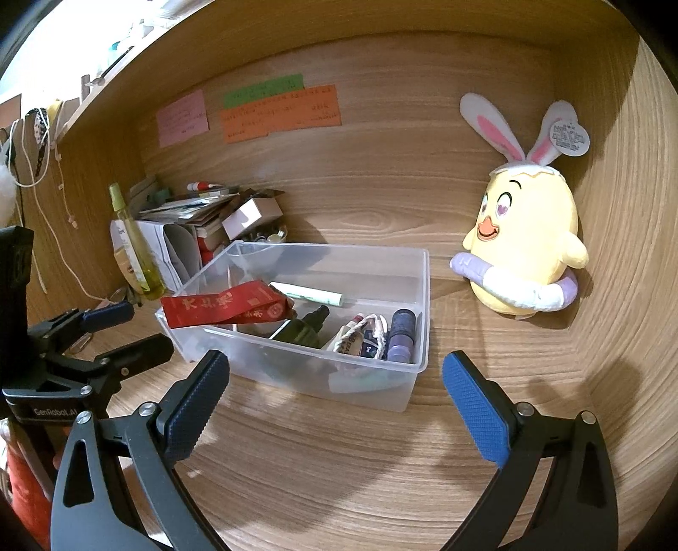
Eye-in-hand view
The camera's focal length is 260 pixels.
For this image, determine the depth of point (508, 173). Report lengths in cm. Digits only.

22.0

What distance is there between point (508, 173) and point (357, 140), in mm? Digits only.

211

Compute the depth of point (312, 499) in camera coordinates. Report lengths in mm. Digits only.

144

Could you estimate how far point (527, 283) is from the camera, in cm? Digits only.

19.5

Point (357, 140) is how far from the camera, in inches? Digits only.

13.2

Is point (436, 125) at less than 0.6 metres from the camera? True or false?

True.

